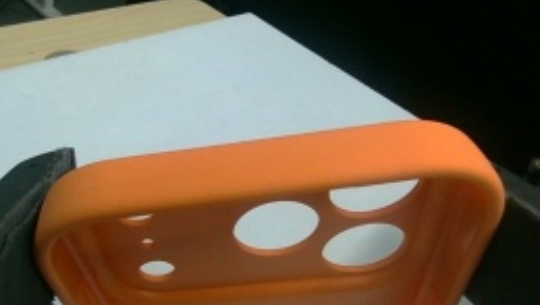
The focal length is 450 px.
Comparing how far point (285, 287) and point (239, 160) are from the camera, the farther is point (285, 287).
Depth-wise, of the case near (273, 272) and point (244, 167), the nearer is point (244, 167).
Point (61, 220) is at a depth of 2.6 inches.
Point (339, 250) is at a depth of 12.3 inches.
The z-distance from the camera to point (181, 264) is 3.3 inches.
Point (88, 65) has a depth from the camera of 14.9 inches.
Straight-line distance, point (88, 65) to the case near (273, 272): 13.6 inches.
